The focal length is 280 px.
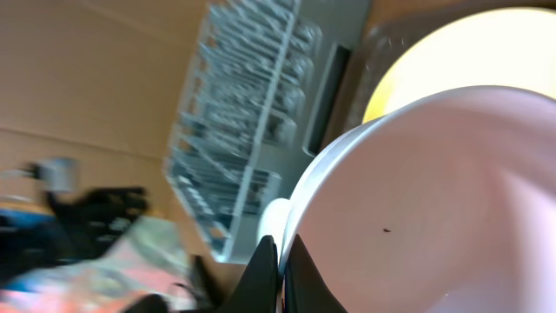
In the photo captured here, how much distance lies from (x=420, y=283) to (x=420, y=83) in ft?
0.639

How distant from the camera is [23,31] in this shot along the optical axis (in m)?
0.718

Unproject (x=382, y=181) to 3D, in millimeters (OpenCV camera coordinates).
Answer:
(48, 12, 127)

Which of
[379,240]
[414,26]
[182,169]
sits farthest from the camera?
[182,169]

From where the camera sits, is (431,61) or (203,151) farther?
(203,151)

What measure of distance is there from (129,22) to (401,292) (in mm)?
943

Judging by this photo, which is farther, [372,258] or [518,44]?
[518,44]

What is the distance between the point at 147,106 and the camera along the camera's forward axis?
2.910 feet

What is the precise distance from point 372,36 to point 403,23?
0.040m

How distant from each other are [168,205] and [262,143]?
0.783 m

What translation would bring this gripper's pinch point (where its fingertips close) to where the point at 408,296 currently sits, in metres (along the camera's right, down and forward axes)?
(0.067, 0.036, 0.044)

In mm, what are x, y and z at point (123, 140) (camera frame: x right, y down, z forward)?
(-480, -47, 888)

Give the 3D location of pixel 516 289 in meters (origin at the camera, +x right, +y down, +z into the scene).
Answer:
(0.110, 0.061, 0.128)

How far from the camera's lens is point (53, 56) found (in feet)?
2.484

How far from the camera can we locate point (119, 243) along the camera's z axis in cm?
34.6

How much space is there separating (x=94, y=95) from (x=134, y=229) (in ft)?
2.099

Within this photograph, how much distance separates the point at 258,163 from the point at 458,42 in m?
0.231

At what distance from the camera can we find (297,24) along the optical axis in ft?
1.089

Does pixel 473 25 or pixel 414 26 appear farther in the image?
pixel 414 26

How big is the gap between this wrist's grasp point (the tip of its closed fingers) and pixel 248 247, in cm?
27.8

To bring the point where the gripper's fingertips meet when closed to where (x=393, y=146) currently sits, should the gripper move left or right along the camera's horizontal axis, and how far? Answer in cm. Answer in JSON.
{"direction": "right", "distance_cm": 5.0}

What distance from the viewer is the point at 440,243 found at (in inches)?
5.46

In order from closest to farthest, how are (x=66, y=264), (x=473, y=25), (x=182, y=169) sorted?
(x=473, y=25), (x=66, y=264), (x=182, y=169)

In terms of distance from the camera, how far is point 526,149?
0.379 ft

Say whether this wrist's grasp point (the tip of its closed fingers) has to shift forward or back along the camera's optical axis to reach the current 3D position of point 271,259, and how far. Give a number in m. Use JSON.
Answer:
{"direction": "back", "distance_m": 0.019}

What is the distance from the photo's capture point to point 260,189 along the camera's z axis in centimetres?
35.6

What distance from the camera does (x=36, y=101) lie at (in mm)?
769
